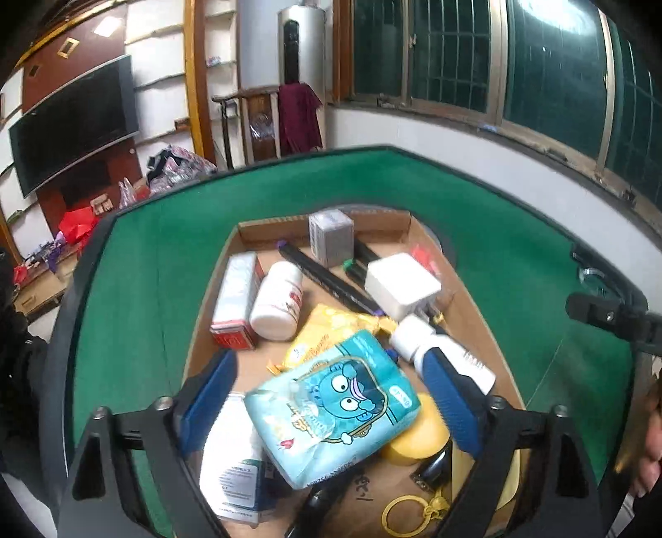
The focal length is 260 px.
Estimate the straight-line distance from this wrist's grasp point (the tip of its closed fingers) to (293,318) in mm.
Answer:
57

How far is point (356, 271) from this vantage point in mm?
239

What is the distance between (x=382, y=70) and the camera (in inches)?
55.18

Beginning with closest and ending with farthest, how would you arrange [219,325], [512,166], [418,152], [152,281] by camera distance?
[219,325] → [152,281] → [512,166] → [418,152]

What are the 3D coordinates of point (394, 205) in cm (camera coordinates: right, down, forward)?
(10.0, -11.4, 37.5)

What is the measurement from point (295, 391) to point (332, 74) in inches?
90.45

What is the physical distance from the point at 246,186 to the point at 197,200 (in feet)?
0.328

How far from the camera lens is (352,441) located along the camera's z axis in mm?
92

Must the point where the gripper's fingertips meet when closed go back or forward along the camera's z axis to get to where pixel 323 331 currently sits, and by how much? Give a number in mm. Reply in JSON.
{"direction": "forward", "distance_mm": 38}

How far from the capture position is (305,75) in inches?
57.49

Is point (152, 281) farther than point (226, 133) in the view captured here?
No

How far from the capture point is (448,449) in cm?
10.6

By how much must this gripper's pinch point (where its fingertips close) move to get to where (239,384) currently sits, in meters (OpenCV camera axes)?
(-0.064, 0.040, 0.030)

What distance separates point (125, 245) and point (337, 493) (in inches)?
16.68

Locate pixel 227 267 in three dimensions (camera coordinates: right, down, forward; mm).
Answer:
(-94, -11, 221)

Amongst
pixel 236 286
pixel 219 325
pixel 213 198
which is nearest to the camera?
pixel 219 325

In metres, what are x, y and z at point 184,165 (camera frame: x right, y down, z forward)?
(-0.981, -0.761, 1.389)

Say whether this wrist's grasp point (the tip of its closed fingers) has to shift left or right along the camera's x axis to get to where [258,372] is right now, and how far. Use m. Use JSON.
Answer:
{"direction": "left", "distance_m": 0.051}

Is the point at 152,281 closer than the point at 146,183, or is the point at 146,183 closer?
the point at 152,281

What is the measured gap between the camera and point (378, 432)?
3.80 inches

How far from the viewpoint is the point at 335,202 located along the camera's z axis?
0.376 m

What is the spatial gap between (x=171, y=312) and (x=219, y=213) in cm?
20.9

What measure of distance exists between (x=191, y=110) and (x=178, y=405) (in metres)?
2.194

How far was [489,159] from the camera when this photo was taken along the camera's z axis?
40.08 inches

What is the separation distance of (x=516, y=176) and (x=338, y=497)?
1.379m

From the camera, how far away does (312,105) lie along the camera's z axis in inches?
40.81
